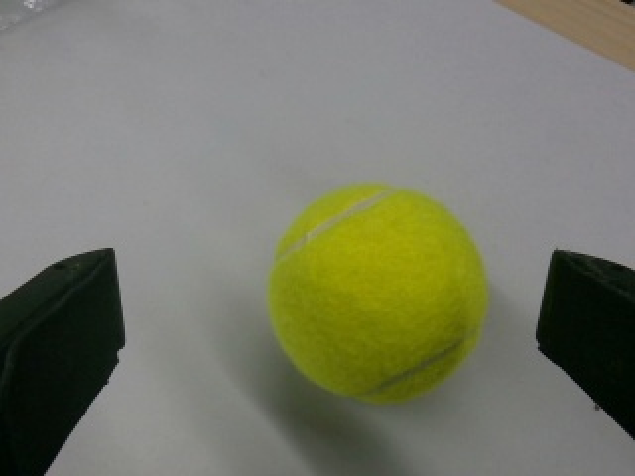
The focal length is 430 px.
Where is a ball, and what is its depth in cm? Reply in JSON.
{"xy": [380, 292], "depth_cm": 10.6}
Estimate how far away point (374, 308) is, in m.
0.10
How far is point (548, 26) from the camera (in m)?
0.28
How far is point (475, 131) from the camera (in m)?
0.21
